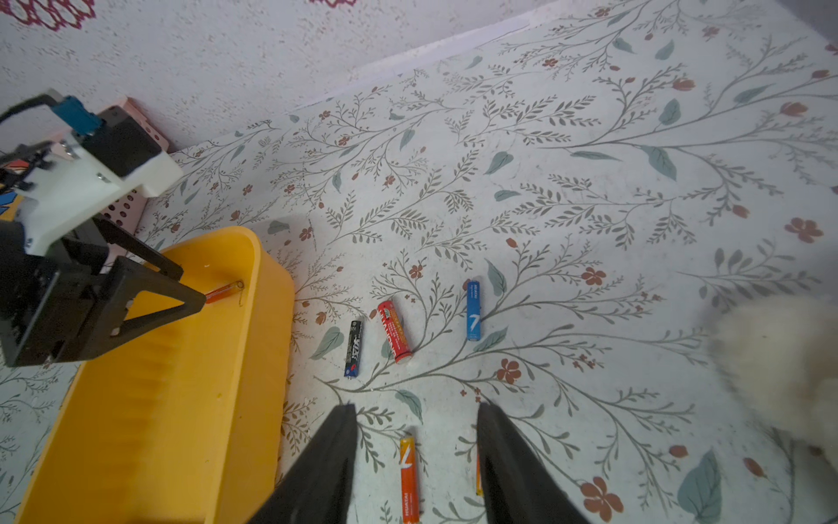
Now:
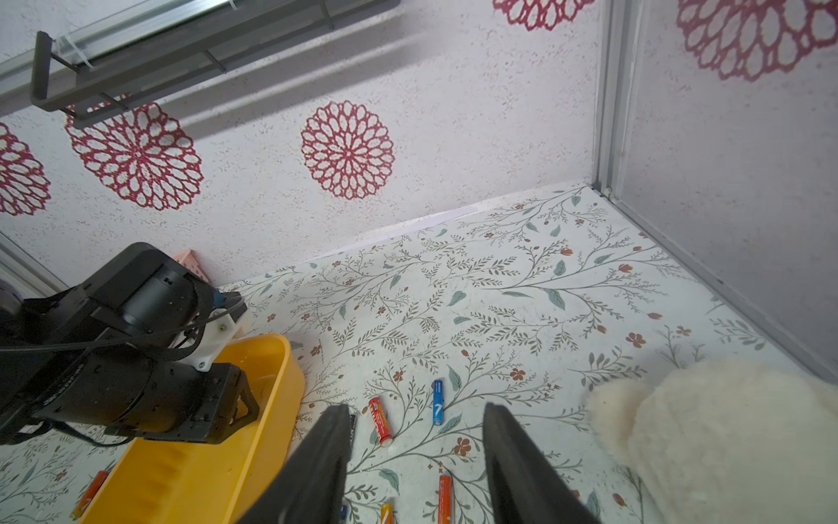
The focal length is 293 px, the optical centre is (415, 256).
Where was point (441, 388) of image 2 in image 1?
[478, 292]
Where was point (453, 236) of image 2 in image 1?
[493, 67]
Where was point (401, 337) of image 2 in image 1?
[418, 219]
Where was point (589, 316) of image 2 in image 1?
[718, 191]
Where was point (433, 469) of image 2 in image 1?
[467, 397]
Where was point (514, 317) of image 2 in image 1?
[590, 191]
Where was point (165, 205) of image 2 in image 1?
[58, 20]
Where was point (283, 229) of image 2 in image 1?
[245, 62]
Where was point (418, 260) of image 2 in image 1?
[440, 107]
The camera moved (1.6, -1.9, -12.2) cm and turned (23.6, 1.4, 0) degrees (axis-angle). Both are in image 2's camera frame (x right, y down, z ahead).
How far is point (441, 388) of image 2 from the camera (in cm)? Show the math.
Match in image 1: (478, 292)
Lens distortion: small, but non-square pixels can throw off triangulation
Depth: about 32.4 cm
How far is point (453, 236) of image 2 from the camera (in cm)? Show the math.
Match in image 1: (493, 67)
Lens distortion: small, but non-square pixels can throw off triangulation
Depth: about 54.0 cm
